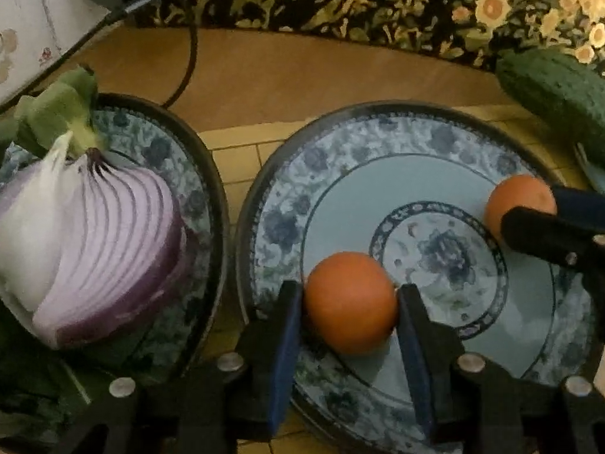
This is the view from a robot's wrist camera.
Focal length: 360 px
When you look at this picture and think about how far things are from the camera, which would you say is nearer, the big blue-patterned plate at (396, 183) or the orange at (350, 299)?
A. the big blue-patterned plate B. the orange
B.
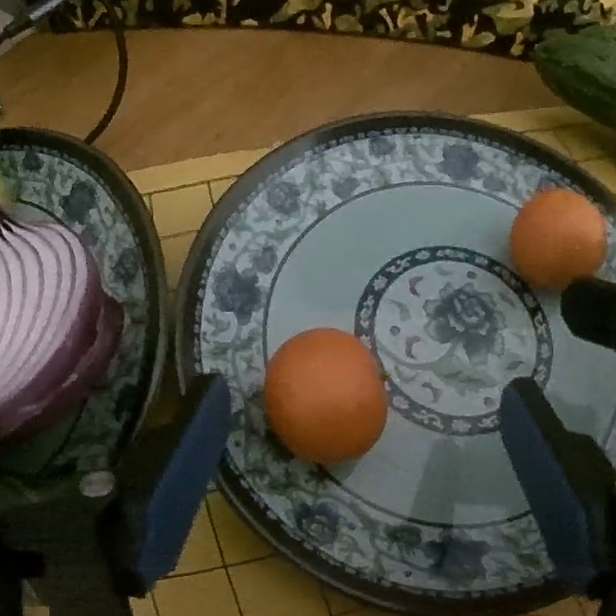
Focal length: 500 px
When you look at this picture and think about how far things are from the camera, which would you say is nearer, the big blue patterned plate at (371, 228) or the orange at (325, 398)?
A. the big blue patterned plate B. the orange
B.
